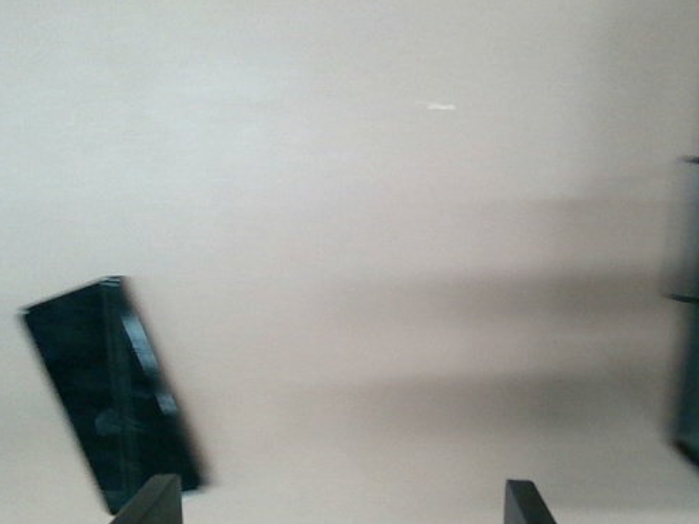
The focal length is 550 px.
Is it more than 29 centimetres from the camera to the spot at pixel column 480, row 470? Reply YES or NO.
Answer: YES.
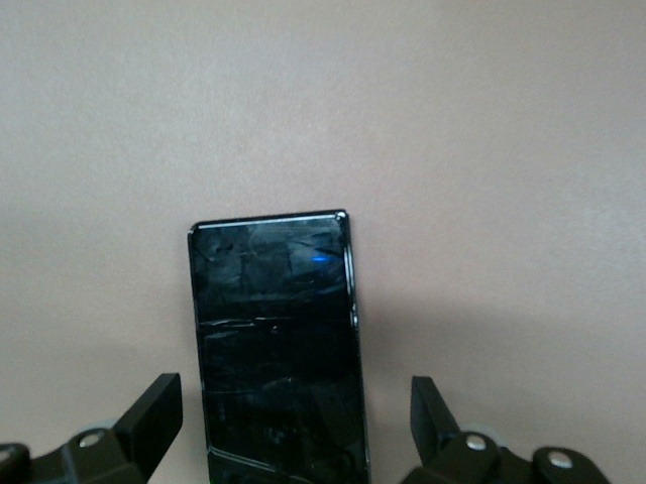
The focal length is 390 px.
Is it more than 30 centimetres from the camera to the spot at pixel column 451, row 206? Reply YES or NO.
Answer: NO.
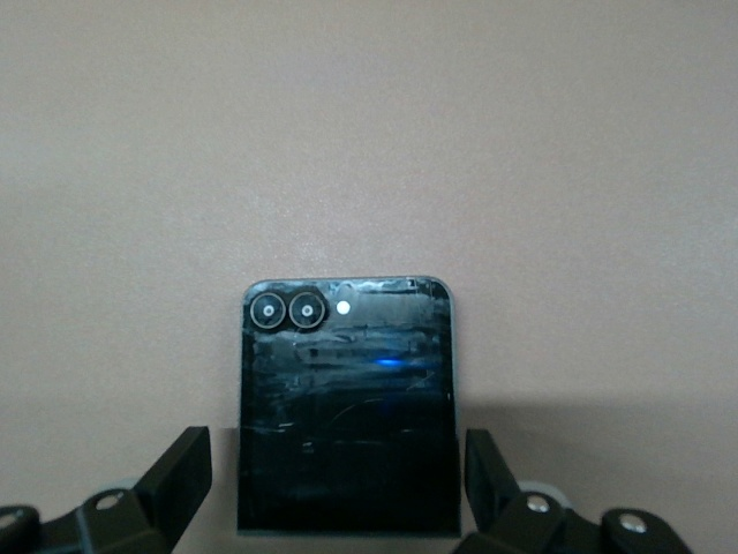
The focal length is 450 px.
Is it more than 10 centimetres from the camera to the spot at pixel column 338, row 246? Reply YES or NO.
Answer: YES.
